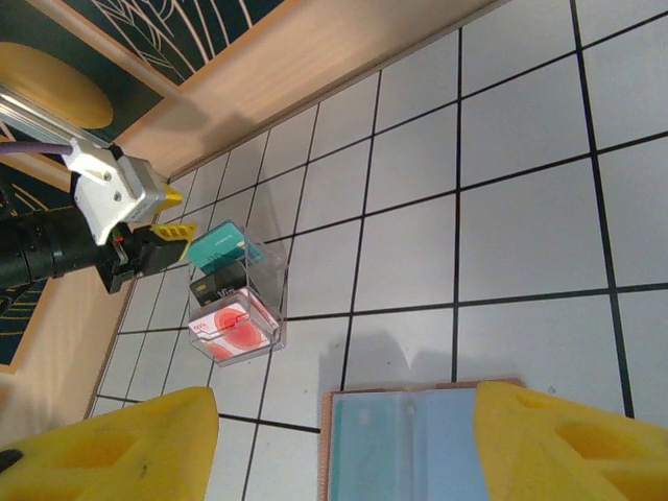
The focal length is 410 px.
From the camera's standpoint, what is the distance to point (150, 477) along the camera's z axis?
0.208 ft

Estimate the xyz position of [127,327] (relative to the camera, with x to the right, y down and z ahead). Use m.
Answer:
(-0.339, 0.119, 0.675)

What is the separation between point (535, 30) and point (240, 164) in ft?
1.402

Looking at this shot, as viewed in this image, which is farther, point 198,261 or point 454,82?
point 198,261

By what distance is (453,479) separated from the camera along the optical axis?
254 mm

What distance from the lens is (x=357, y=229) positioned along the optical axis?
0.408m

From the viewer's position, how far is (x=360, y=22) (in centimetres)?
47.6

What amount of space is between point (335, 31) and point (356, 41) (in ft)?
0.090

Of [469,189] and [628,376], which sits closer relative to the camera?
[628,376]

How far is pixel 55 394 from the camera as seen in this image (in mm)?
684

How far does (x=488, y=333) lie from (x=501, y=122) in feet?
0.586

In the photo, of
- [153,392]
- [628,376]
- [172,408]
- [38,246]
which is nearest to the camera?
[172,408]

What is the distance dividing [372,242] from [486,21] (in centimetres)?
24.5

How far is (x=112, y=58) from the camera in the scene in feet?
1.924

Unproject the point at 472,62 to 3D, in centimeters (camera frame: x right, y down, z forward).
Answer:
(13.3, -18.5, 39.3)

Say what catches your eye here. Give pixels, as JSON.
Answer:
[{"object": "clear box", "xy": [262, 273]}]

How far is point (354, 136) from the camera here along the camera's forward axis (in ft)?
1.540

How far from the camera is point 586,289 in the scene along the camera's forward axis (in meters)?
0.252
